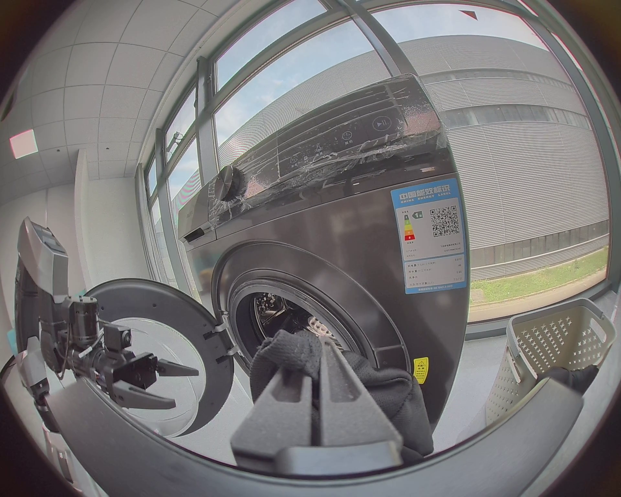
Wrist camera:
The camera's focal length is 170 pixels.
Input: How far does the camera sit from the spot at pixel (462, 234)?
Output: 4.9 inches
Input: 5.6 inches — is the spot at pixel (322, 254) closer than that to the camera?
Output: No
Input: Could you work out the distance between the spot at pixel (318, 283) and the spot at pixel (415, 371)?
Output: 7.2 inches
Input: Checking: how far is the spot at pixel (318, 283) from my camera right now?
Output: 8.8 inches
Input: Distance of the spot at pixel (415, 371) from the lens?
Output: 6.7 inches
